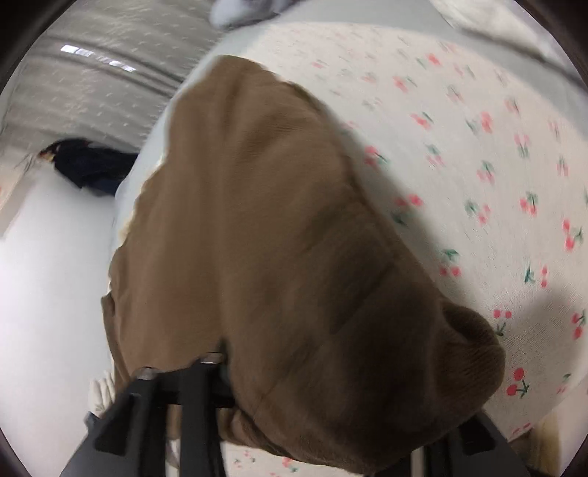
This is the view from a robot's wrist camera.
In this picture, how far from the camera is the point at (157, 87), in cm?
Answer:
133.0 cm.
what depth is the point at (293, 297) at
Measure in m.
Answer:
0.076 m.
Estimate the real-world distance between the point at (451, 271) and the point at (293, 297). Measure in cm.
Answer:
7.2 cm.
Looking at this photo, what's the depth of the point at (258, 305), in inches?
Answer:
3.2 in.
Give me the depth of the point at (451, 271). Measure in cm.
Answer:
8.5 cm.
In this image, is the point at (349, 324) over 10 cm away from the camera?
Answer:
No.
